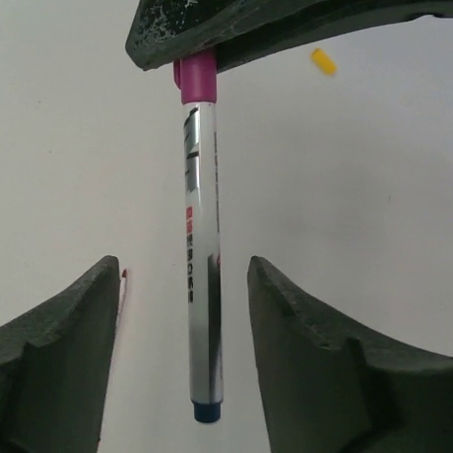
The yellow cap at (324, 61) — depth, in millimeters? 460
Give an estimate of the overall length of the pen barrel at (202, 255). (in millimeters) 91
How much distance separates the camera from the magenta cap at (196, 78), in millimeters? 126
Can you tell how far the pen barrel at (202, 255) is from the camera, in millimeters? 128
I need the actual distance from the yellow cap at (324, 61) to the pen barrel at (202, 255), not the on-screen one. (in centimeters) 40.5
